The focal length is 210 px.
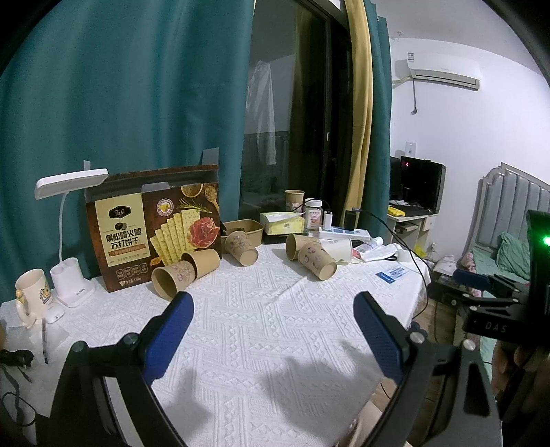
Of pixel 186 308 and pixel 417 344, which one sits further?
pixel 186 308

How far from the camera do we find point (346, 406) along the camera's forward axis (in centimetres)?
20.3

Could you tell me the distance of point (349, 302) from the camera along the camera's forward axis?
0.424 m

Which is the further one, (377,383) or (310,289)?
(310,289)

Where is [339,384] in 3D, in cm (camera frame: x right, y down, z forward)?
(9.8, 21.9, 24.0)

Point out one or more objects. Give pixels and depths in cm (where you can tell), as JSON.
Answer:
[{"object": "white tablecloth", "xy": [261, 330], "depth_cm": 34.9}, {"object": "mug", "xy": [33, 297]}, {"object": "cracker box", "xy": [155, 224], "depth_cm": 43.1}, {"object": "white desk lamp", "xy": [68, 277]}, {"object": "tissue box", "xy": [282, 222], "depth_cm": 66.7}]

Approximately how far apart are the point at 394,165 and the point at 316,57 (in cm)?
111.0

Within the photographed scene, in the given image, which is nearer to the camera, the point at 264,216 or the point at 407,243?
the point at 264,216

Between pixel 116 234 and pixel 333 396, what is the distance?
1.653ft

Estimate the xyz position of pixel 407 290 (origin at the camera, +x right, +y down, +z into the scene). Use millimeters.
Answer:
(349, 145, 450)

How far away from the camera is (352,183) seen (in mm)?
1094

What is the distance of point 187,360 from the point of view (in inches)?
10.53

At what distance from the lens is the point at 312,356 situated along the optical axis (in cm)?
29.5

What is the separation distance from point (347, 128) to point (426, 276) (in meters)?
0.942

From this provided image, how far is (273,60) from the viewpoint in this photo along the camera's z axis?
3.715 feet

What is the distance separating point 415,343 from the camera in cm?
6.1

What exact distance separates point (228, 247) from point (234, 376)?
376mm

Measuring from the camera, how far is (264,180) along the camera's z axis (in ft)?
4.947
